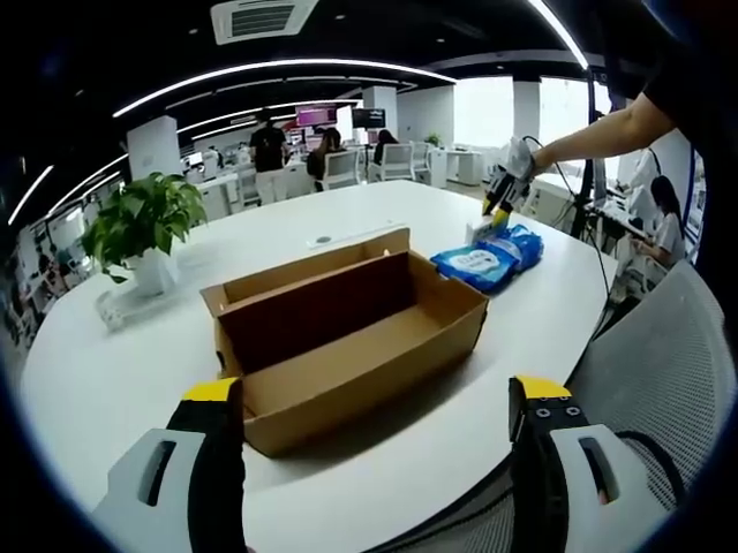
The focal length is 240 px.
Operator: Need depth of the surface at <473, 415> from the camera. Reply in plain English.
Robot: The scene depth at the surface at <473, 415> is 22.4 centimeters.
Operator: What is the direct line distance between the surface at <473, 415> and the pack seen at <491, 257>? Reply in plain English.
Robot: distance from the surface at <473, 415> to the pack seen at <491, 257> is roughly 31.8 centimeters
Operator: Which lies at the greater depth: the pack seen at <491, 257> or the surface at <353, 272>? Reply in plain English.
Robot: Of the pack seen at <491, 257> and the surface at <353, 272>, the more distant from the viewpoint is the pack seen at <491, 257>.
